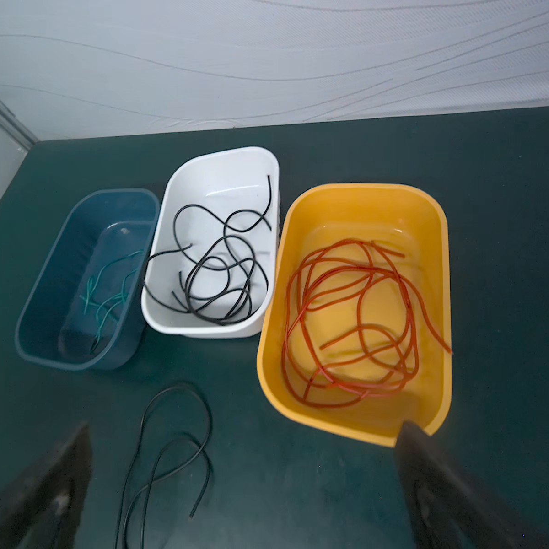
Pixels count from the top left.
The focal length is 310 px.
1. Need the left-right offset of the yellow bin at 395,216 wrt the fingertips. (Unit: m)
Right: 0.185m
2. how far do the fingers have to go forward to get to the yellow bin at 395,216
(Unit: m)
~0.288m
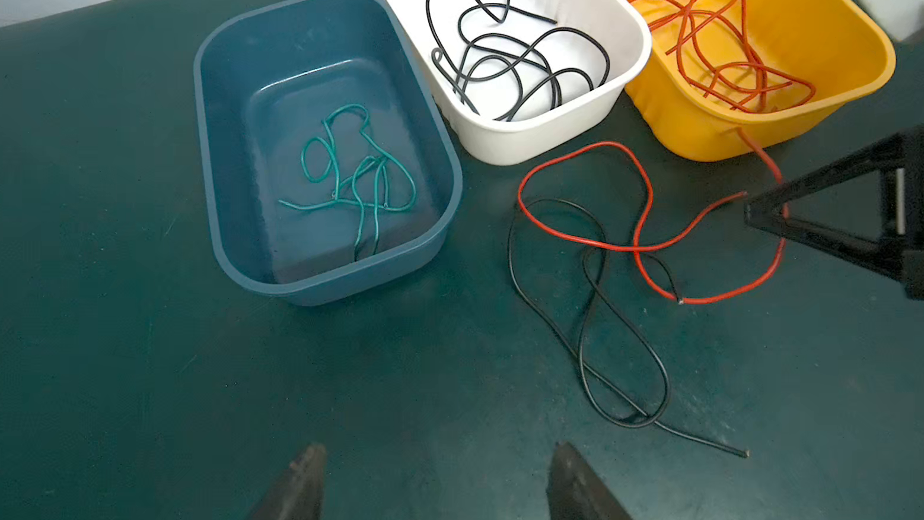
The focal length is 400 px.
3. Need the left-right offset of the blue bin at 306,56 wrt the fingertips. (Unit: m)
Left: 0.111m
4. how far do the fingers have to go forward to get to the blue bin at 306,56
(Unit: m)
~0.347m
